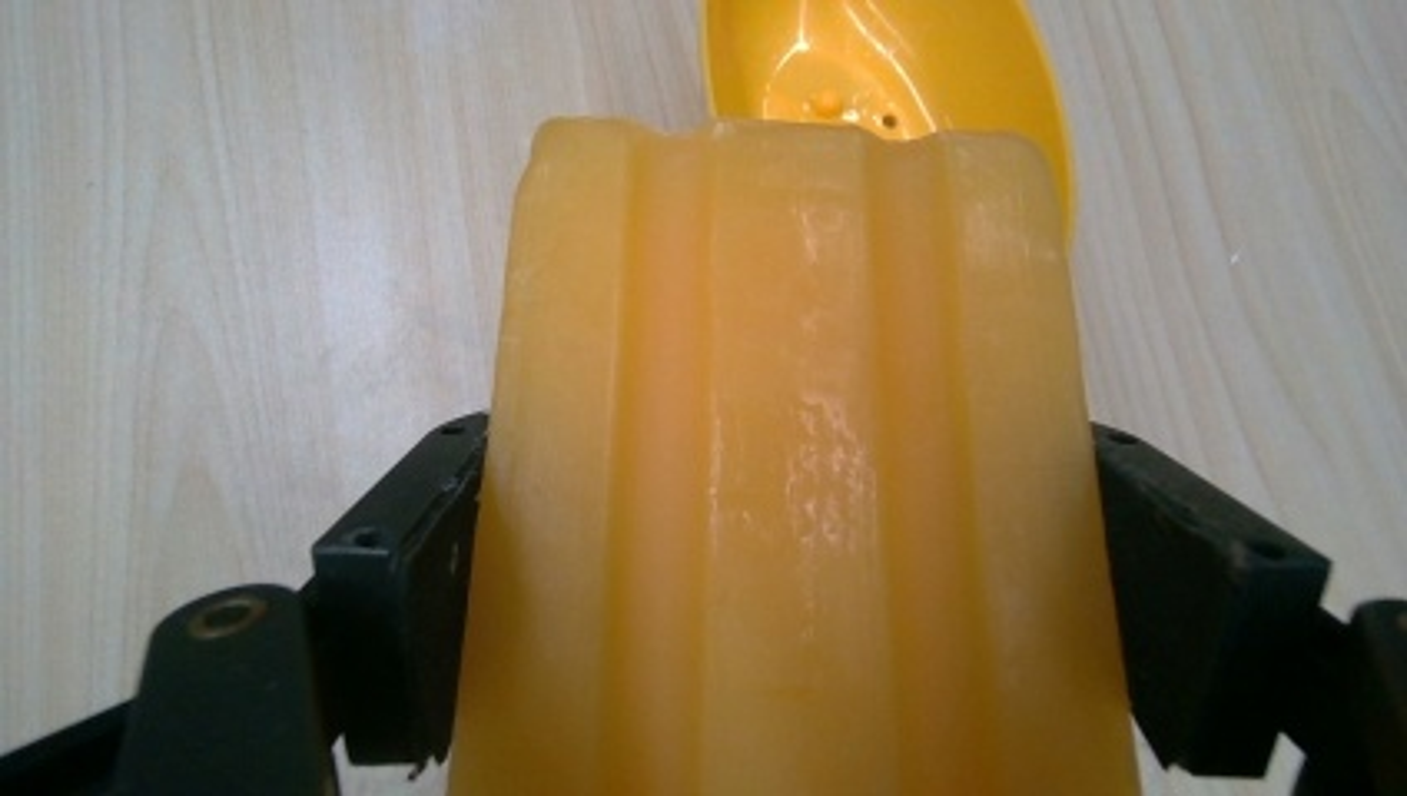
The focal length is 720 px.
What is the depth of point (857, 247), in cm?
8.1
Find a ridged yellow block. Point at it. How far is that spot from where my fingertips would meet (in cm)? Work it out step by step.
Where the fingertips would meet: pixel (759, 439), depth ≈ 11.2 cm
Ridged yellow block: pixel (794, 605), depth ≈ 7.2 cm
Ahead = object depth - fingertip depth = 7.2 - 11.2 = -4.0 cm
Right of the fingertips ≈ 0.0 cm
Down from the fingertips ≈ 1.4 cm
Distance = sqrt(ahead^2 + right^2 + down^2) = sqrt((-4.0)^2 + 0.0^2 + 1.4^2) = 4.2 cm
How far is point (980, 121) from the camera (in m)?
0.195
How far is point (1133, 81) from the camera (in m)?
0.228
